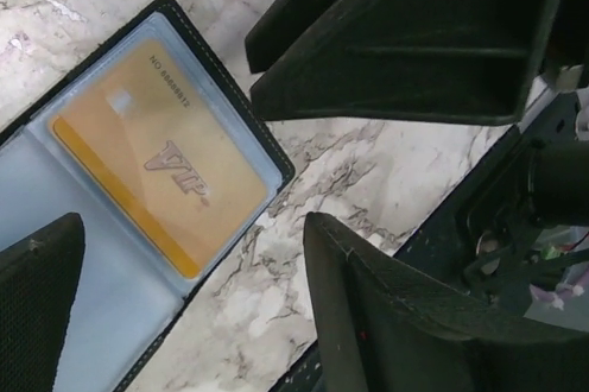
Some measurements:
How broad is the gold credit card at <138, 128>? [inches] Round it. 2
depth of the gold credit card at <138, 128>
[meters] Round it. 0.20
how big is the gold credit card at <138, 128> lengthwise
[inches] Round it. 3
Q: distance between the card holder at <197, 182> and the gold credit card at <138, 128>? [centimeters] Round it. 3
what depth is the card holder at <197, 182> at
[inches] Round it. 9
